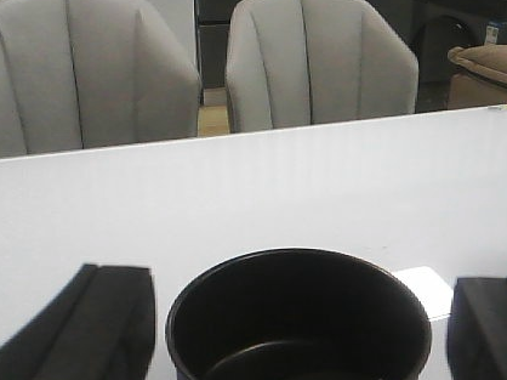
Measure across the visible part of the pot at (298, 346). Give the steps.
Real size ≈ 13.9 cm
Opposite edges: (176, 369), (421, 369)
Size in the image = 421 - 176 = 245 px
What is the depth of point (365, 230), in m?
0.662
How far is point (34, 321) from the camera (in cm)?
8.9
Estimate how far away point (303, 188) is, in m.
0.753
